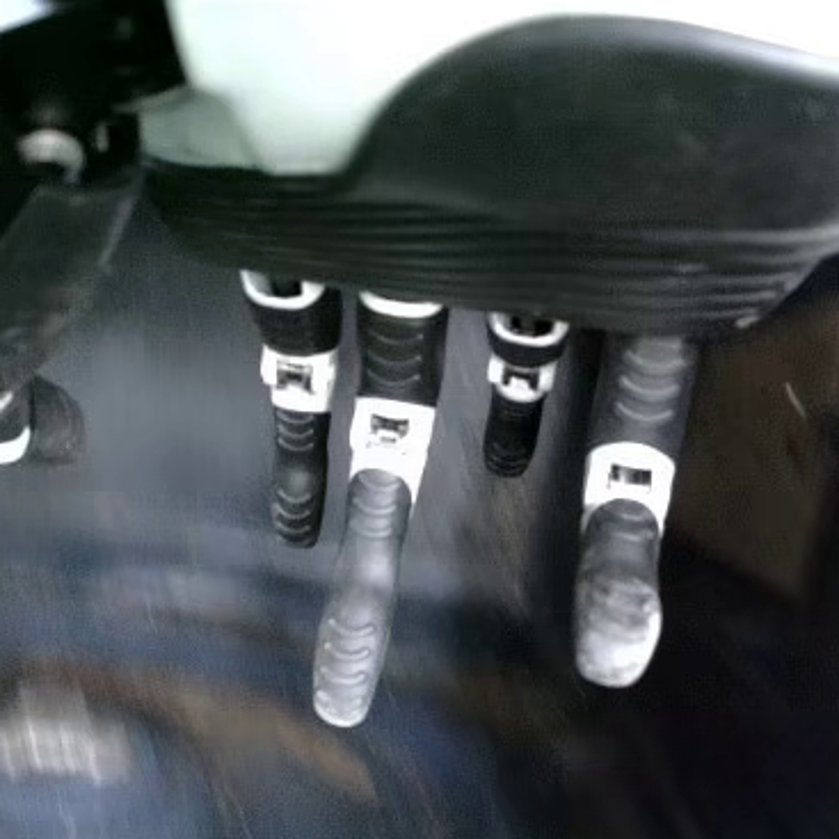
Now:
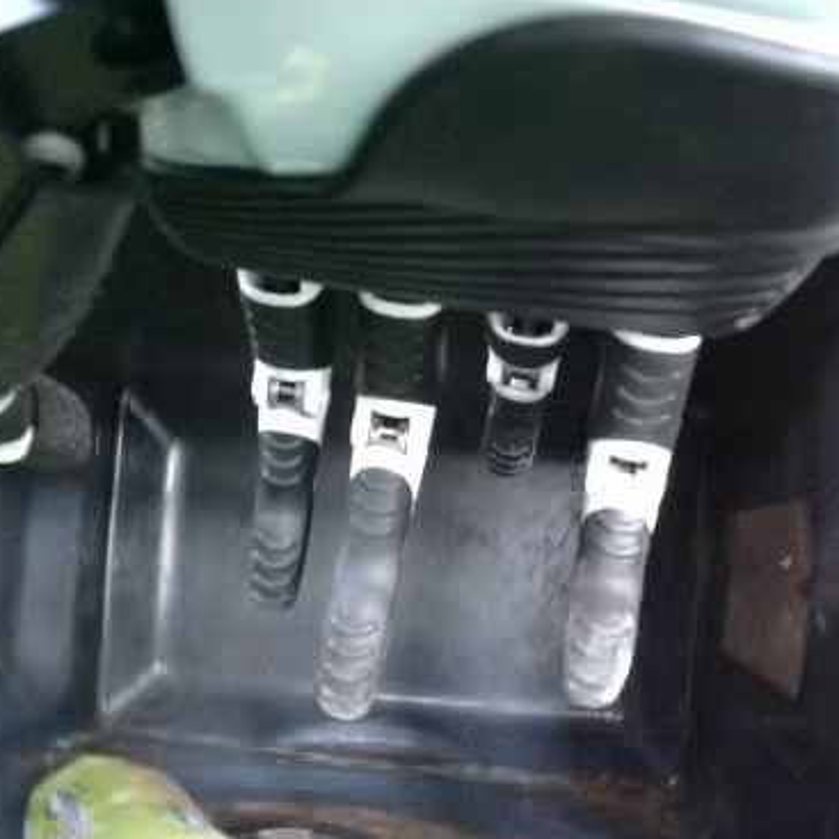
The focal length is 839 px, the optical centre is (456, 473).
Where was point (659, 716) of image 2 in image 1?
[567, 598]
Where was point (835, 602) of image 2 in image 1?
out of view
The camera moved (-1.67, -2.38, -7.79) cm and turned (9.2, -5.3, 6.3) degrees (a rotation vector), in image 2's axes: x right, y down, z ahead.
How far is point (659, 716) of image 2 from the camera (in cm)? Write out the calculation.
Same point in image 1: (567, 598)
Lens distortion: too large to triangulate
Estimated depth ≈ 38.1 cm
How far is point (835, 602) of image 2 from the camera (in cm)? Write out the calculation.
Same point in image 1: out of view, so can't triangulate
Estimated depth ≈ 18.3 cm
